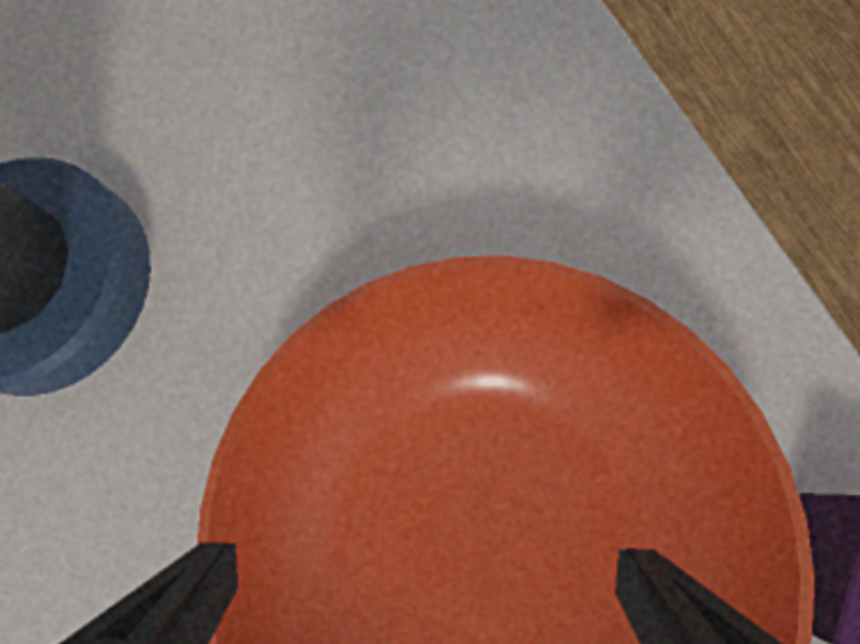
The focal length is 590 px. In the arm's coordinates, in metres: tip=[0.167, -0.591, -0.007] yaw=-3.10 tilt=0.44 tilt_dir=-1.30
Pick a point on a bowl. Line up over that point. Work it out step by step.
Bowl: at (487, 530)
Going straight down, the gripper lands at: (457, 527)
Offset right in the image ≈ 0.010 m
Offset up in the image ≈ -0.001 m
Image right, in the arm's axes = (cos(yaw), sin(yaw)) = (cos(-3.10), sin(-3.10)) = (-0.999, -0.042)
Image up, in the arm's axes = (-sin(yaw), cos(yaw)) = (0.042, -0.999)
Move = offset right · image right + offset up · image up = 0.010 · (-0.999, -0.042) + (-0.001) · (0.042, -0.999) = (-0.010, 0.001) m
Target = tip + move = (0.167, -0.591) + (-0.010, 0.001) = (0.157, -0.590) m
Length of the move = √((-0.010)² + 0.001²) = 0.010 m
Lined up before moving (within 0.02 m)? 0.010 < 0.02, so yes
